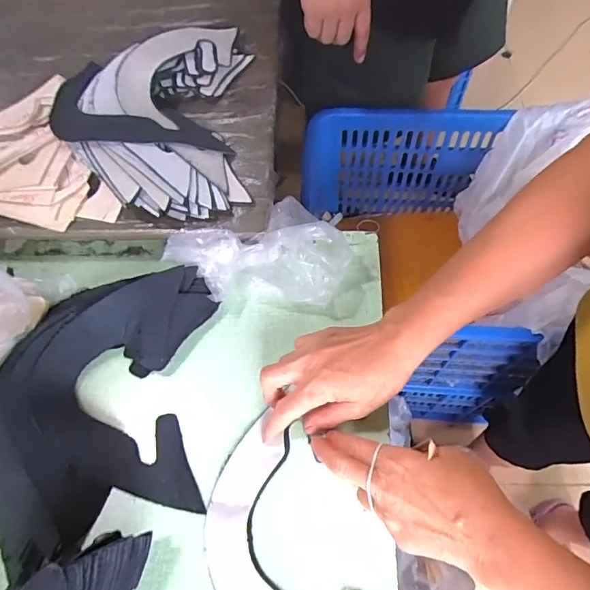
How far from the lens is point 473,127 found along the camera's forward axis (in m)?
0.772

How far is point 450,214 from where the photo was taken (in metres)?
0.956

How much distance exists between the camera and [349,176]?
35.86 inches

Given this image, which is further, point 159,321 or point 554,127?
point 554,127

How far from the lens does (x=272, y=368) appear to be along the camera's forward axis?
376mm

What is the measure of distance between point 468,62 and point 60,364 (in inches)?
35.13

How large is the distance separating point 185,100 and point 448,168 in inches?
21.60

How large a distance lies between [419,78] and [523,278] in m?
0.620

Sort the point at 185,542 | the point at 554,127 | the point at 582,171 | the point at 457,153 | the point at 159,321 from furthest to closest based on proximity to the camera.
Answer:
the point at 457,153 → the point at 554,127 → the point at 159,321 → the point at 185,542 → the point at 582,171

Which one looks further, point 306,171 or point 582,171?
point 306,171

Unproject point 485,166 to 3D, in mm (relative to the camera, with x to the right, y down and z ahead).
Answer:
(348, -235, 815)

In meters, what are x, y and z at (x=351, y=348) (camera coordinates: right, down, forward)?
(0.046, 0.043, 0.360)

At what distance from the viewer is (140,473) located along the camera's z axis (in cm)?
39.2

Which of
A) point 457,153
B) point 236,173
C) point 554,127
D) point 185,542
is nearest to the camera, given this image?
point 185,542

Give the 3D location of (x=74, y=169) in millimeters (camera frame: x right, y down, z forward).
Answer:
(-236, -135, 477)

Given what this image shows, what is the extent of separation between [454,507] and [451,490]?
0.011 m

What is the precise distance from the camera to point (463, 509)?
0.294 meters

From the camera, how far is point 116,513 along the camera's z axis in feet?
1.240

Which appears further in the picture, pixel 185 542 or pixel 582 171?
pixel 185 542

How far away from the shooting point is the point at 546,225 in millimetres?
333

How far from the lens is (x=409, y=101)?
2.848ft

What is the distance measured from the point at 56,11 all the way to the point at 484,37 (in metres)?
0.728

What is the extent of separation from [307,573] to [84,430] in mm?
224
